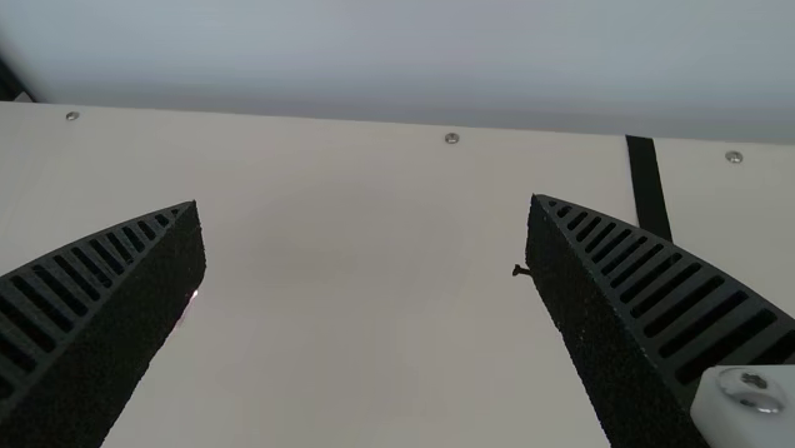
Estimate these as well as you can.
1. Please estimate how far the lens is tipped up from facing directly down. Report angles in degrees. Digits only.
37
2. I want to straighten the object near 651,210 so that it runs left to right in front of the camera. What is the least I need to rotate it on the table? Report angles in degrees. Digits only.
81
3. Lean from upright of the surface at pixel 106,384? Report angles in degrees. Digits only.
6
